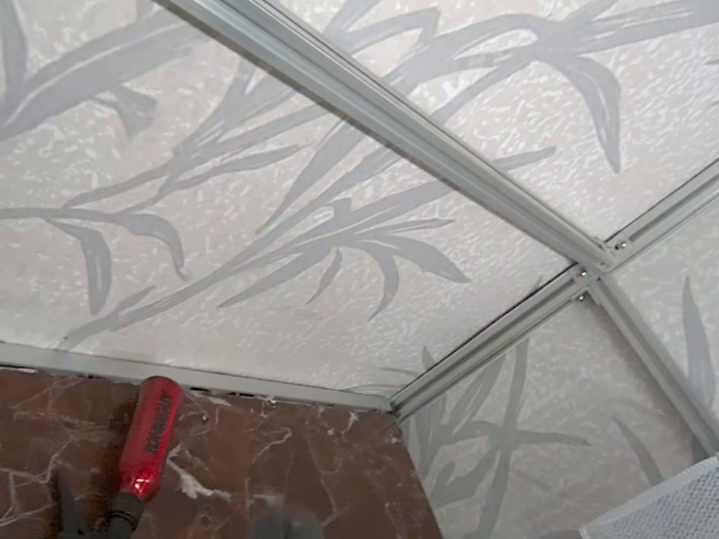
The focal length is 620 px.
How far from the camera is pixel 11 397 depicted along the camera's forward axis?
1.746 ft

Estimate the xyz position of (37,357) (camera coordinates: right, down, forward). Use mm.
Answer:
(-320, 80, 587)

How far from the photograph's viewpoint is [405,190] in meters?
0.660

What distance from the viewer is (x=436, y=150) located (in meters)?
0.552

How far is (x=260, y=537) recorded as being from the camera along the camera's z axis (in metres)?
0.090

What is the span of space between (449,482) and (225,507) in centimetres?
47.0

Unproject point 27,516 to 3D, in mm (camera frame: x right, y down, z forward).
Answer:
(-270, 184, 492)

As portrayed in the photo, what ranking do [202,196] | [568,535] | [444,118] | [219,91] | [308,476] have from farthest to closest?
[568,535] → [308,476] → [444,118] → [202,196] → [219,91]

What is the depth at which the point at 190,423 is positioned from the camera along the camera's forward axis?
2.230 ft

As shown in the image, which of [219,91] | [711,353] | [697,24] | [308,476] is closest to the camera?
[219,91]

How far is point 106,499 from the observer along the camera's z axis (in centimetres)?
55.5

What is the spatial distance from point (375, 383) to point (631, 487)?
0.365 metres

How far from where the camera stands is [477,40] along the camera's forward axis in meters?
0.530

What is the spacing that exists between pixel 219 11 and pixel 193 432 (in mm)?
454

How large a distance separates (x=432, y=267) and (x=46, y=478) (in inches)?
19.39

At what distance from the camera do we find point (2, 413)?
51.7cm

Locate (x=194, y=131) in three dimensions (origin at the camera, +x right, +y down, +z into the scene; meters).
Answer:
(-0.136, -0.105, 0.479)

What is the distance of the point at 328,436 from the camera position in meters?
0.860

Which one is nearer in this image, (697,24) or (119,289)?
(119,289)

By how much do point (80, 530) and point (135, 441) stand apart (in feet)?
0.273

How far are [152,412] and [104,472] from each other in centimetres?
6.3

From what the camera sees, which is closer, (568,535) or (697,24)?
(697,24)

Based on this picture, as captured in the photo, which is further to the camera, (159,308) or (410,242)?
(410,242)
